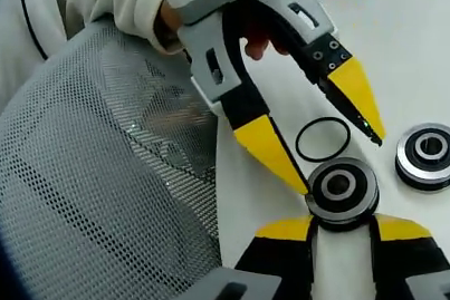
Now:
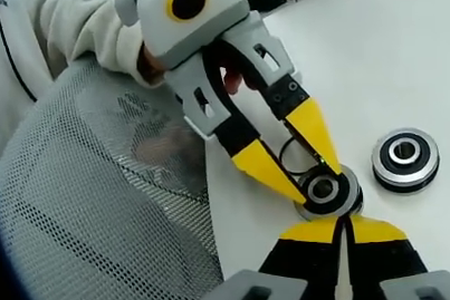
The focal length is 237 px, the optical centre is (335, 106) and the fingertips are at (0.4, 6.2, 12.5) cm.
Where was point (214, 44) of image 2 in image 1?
[241, 1]
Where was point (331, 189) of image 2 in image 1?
[347, 185]
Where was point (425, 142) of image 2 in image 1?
out of view
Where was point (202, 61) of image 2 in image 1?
[221, 22]
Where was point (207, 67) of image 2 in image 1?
[225, 29]
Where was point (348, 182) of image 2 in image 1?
[366, 179]
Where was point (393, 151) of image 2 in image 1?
[419, 145]
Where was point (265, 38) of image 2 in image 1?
out of view
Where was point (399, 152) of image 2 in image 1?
[425, 147]
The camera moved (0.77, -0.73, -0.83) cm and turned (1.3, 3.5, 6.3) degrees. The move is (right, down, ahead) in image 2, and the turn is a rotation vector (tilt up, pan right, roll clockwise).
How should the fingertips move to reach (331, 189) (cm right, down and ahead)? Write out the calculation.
Match in image 1: (347, 185)
Lens distortion: too large to triangulate
Estimated depth ≈ 13.3 cm
Right of the camera ≈ -0.3 cm
Down from the camera ≈ 4.9 cm
From the fingertips = (right, down, depth) - fingertips = (-0.3, 4.9, 13.3) - (0.4, 6.2, 12.5) = (-0.7, -1.3, 0.8) cm
Between the fingers? maybe
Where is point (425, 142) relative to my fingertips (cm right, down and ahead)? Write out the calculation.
Match in image 1: out of view, so can't triangulate
Estimated depth ≈ 13.9 cm
Right of the camera ≈ 5.6 cm
Down from the camera ≈ 2.2 cm
From the fingertips = (right, down, depth) - fingertips = (5.6, 2.2, 13.9) - (0.4, 6.2, 12.5) = (5.2, -4.0, 1.4) cm
Between the fingers? no
